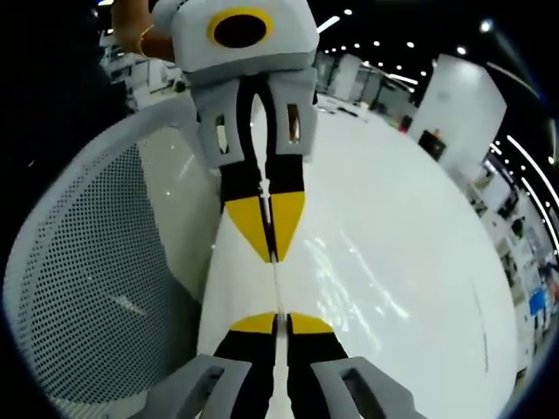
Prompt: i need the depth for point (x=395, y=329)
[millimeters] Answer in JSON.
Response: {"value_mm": 175}

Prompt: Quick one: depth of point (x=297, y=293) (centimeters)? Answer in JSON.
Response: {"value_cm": 19.4}

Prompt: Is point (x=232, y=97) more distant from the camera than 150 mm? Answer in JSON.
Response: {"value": false}

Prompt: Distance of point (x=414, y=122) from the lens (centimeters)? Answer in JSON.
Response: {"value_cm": 195.1}

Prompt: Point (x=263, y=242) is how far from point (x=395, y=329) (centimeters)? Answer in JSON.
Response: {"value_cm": 21.1}

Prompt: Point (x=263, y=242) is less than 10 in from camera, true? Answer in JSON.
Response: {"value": true}

